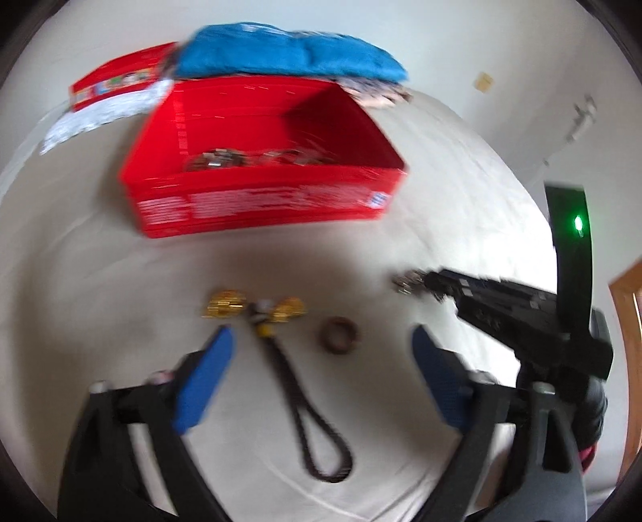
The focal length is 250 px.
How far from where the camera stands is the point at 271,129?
12.14 inches

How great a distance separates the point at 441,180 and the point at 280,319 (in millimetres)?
330

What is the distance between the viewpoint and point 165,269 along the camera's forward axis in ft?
0.566

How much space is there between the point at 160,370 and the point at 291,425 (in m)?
0.098

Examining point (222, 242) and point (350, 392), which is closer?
point (350, 392)

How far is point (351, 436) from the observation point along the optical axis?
0.468ft

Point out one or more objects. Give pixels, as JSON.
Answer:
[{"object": "brown ring", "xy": [339, 340]}]

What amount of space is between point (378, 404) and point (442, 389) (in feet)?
0.341

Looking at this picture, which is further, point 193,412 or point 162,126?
point 162,126

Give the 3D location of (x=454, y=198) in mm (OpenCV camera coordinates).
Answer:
(200, -100, 327)

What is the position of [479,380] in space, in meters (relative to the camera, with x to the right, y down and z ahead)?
(0.055, 0.040, 0.066)

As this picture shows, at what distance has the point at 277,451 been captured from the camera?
127mm

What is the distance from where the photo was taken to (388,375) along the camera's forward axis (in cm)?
17.3

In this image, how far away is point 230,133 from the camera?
28.5cm

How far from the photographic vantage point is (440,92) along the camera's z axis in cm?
70.9

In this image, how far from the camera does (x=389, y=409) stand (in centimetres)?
15.8

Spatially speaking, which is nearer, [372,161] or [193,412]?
[193,412]

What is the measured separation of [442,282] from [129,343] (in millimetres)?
257
